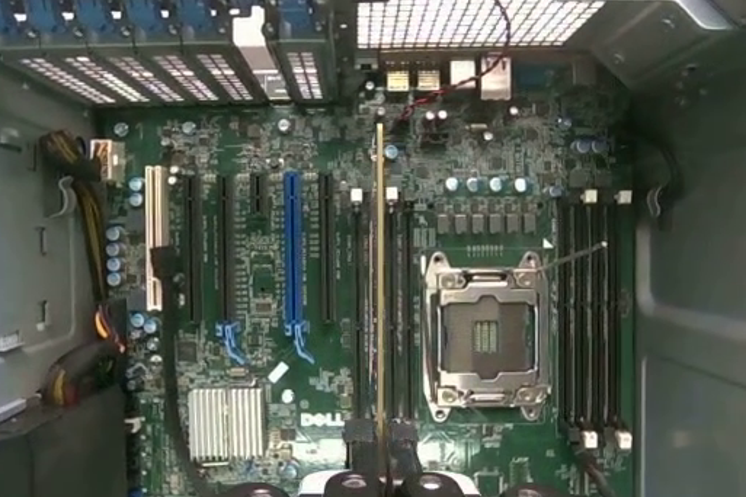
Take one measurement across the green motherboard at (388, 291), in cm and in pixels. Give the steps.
Actual size ~ 30.8 cm
Endpoints: (128, 309), (632, 275)
Size in pixels = sqrt((632 - 128)**2 + (309 - 275)**2) = 505 px
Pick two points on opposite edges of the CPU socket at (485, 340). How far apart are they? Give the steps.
Actual size ~ 8.3 cm
Endpoints: (485, 268), (485, 406)
Size in pixels = 406 - 268 = 138 px
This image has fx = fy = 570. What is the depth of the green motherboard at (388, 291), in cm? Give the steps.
Distance from the camera = focal length * actual size / size in pixels = 570 * 30.8 / 505 = 34.8 cm
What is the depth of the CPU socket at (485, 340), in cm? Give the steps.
Distance from the camera = focal length * actual size / size in pixels = 570 * 8.3 / 138 = 34.3 cm
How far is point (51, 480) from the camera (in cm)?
25.0
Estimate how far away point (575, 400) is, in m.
0.347
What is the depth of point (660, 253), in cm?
33.0
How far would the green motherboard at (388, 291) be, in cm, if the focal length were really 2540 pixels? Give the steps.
Distance from the camera = focal length * actual size / size in pixels = 2540 * 30.8 / 505 = 154.9 cm
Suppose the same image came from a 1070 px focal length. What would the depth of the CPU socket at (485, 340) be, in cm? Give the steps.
Distance from the camera = focal length * actual size / size in pixels = 1070 * 8.3 / 138 = 64.4 cm
